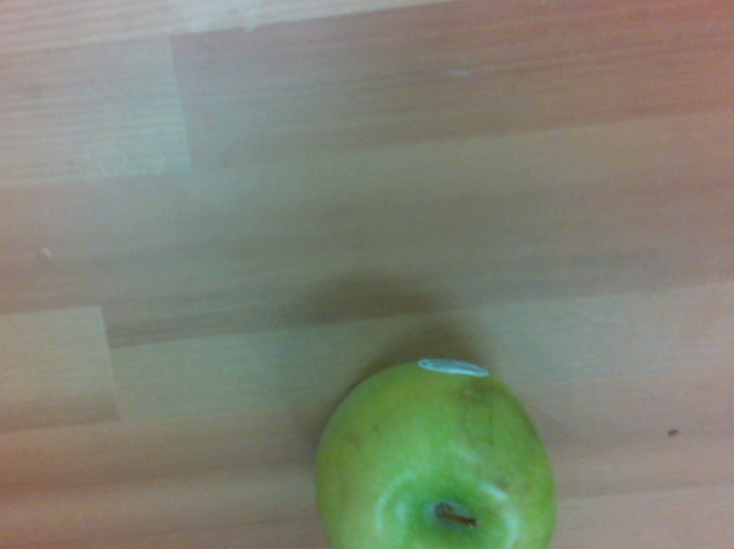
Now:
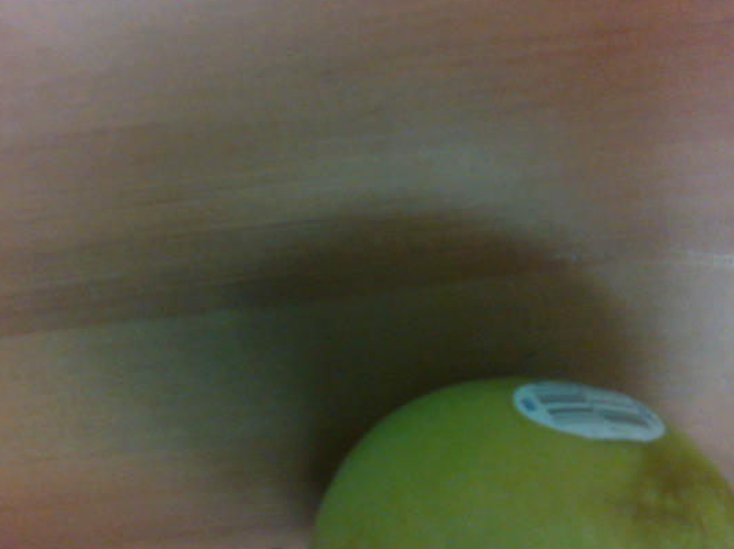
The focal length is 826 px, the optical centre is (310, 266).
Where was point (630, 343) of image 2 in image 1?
[490, 351]
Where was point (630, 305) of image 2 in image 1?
[488, 330]
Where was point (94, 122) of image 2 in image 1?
[222, 233]
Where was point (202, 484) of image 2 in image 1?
[262, 431]
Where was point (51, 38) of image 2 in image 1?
[206, 196]
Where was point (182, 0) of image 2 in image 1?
[266, 179]
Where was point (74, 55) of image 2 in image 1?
[215, 203]
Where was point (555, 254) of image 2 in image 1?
[446, 302]
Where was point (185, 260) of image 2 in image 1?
[260, 302]
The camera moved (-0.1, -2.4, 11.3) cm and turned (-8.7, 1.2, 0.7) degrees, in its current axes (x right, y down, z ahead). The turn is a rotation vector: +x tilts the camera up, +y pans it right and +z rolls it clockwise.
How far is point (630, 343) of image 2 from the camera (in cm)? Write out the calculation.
Match in image 1: (490, 351)
Lens distortion: small
With the camera's turn undone = (490, 351) rotated by (8.7, -1.2, -0.7) degrees = (472, 223)
Disparity in x = 472 - 630 = -158 px
Pixels from centre = 472 - 310 = 162 px
Depth = (focal length × move right - pixels from centre × move ahead) / disparity = (826 × (-0.1) - 162 × 11.3) / (-158) = (-82.6 - 1830.6) / (-158) = -1913.2 / (-158) = 12.1 cm
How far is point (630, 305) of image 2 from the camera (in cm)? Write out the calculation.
Match in image 1: (488, 330)
Lens distortion: small
With the camera's turn undone = (488, 330) rotated by (8.7, -1.2, -0.7) degrees = (470, 202)
Disparity in x = 470 - 630 = -160 px
Pixels from centre = 470 - 310 = 160 px
Depth = (focal length × move right - pixels from centre × move ahead) / disparity = (826 × (-0.1) - 160 × 11.3) / (-160) = (-82.6 - 1808) / (-160) = -1890.6 / (-160) = 11.8 cm
